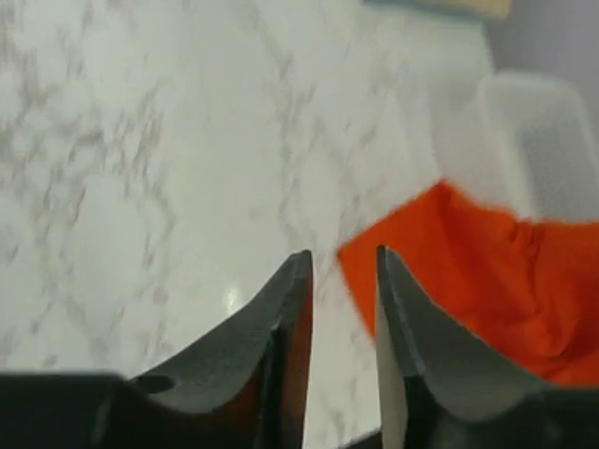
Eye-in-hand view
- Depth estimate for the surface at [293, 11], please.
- 66.8 cm.
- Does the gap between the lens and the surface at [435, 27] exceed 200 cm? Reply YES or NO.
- NO.
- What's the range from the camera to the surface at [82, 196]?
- 48.4 cm.
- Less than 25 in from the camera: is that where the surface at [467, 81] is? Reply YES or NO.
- NO.
